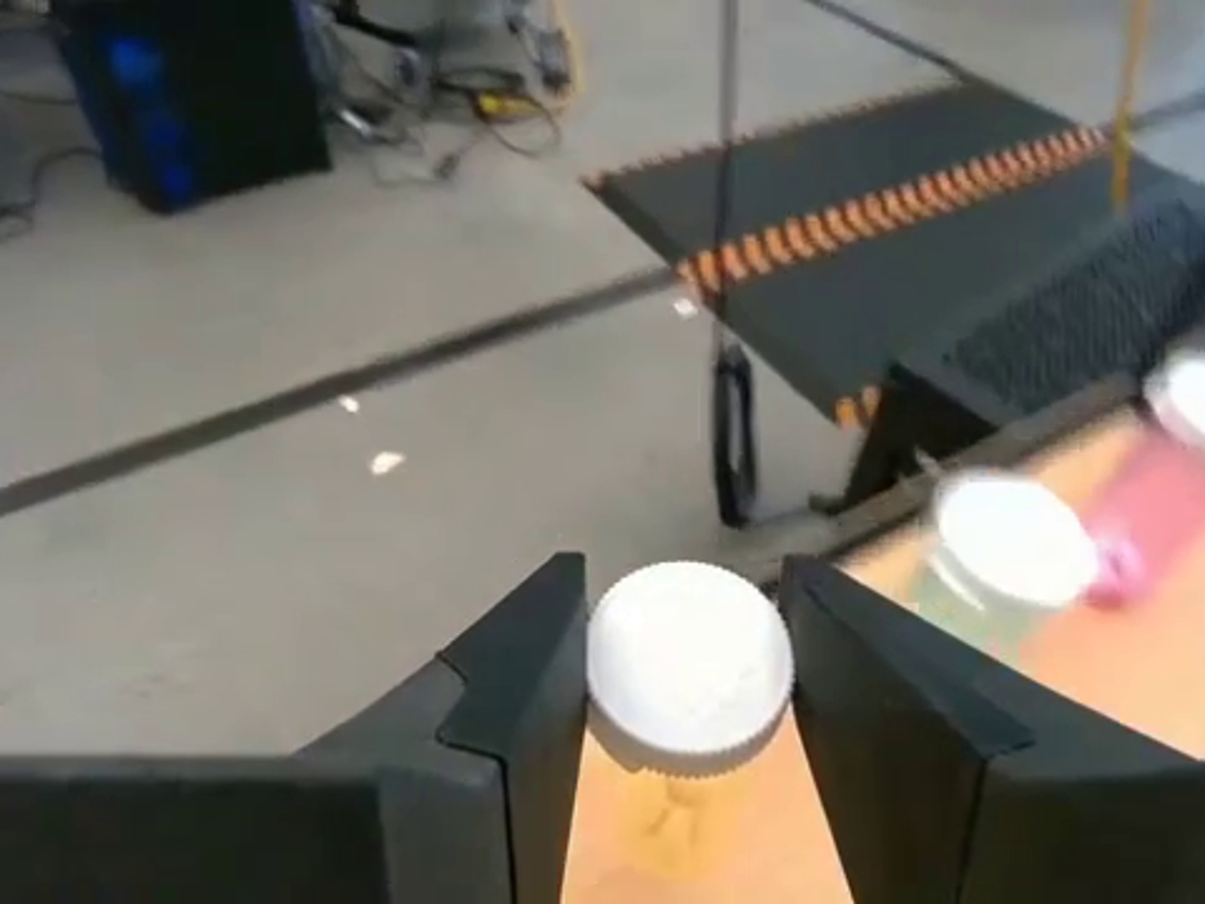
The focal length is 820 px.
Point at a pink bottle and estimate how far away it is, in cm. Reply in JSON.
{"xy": [1201, 465], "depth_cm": 16.4}
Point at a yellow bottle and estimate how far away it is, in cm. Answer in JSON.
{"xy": [689, 666], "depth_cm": 9.5}
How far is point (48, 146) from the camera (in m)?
2.094
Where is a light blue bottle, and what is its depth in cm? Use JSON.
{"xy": [1007, 558], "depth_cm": 13.7}
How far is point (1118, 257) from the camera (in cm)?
88.7
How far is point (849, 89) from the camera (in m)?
2.426
